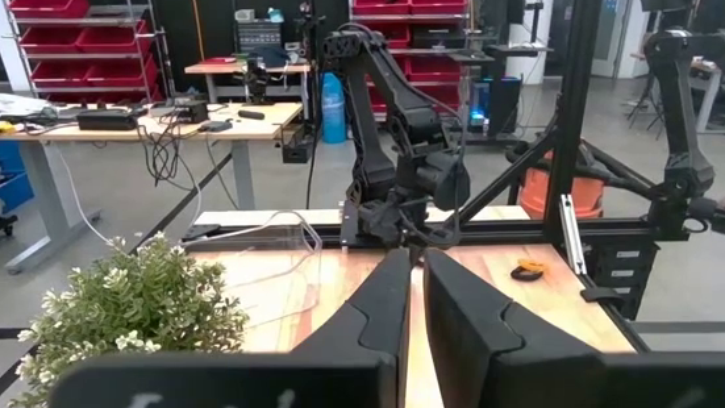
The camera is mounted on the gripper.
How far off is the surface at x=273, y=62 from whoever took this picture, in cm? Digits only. 455.8
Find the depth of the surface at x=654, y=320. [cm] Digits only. 187.3
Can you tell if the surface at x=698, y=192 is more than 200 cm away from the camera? Nope
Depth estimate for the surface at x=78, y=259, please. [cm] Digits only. 253.4
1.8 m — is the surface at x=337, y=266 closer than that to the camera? Yep
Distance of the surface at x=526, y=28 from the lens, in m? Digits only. 3.756
